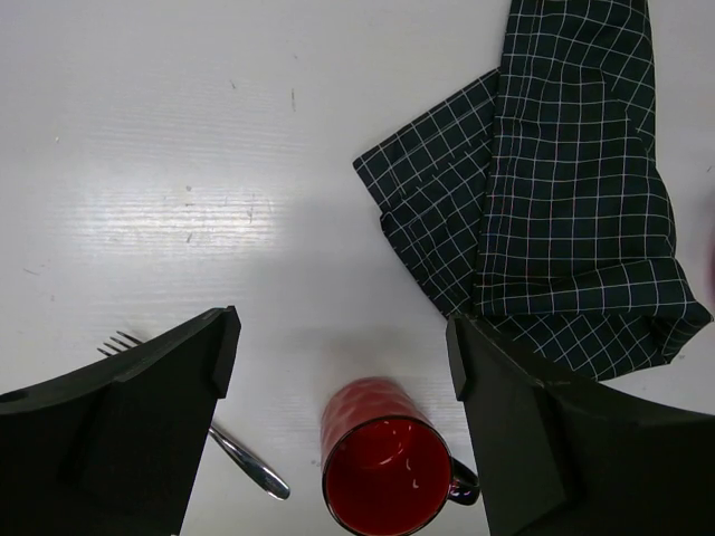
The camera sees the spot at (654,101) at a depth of 0.36 m.
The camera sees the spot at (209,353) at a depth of 0.13 m.
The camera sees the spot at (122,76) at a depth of 0.32 m.
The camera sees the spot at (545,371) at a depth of 0.09 m.
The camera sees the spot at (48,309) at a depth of 0.33 m.
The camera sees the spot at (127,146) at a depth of 0.32 m.
